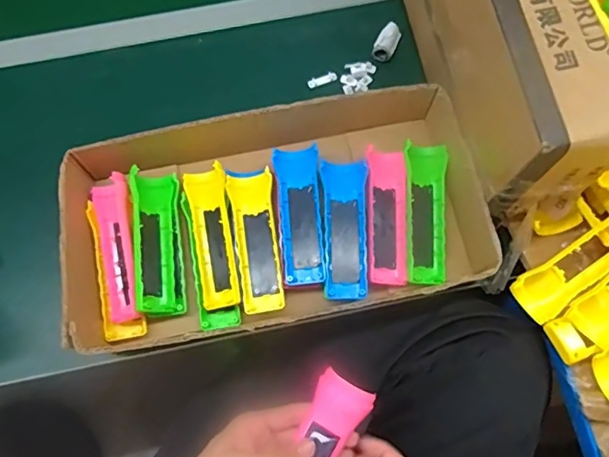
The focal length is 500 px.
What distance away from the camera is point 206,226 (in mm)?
570

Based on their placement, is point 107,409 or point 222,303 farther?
point 107,409

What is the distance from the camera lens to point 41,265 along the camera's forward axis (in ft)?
1.912

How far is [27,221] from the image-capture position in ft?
1.933

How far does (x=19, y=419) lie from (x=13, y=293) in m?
0.888

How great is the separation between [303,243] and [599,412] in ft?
1.070

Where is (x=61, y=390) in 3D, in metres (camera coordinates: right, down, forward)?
(-0.628, 0.418, 1.304)

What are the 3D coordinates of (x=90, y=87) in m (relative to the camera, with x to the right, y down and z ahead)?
(-0.271, -0.179, 0.638)

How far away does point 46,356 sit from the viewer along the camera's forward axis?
1.874ft

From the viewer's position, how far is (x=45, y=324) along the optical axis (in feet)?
1.893

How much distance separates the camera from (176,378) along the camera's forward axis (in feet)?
4.069

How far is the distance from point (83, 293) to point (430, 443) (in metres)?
0.376

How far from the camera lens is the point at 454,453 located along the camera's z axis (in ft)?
1.579

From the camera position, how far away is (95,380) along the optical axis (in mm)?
1297

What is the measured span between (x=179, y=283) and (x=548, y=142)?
384 millimetres

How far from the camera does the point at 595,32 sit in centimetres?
41.3

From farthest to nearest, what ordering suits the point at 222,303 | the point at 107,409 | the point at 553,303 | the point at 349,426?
the point at 107,409 > the point at 222,303 > the point at 553,303 > the point at 349,426

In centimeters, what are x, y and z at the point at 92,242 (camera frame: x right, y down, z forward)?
(-23.0, 1.5, 54.7)

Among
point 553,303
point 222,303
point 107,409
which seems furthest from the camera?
point 107,409

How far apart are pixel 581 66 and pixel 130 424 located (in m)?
1.182

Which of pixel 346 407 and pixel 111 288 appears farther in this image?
pixel 111 288

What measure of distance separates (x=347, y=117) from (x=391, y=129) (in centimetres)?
6.3

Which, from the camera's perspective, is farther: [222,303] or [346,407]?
[222,303]
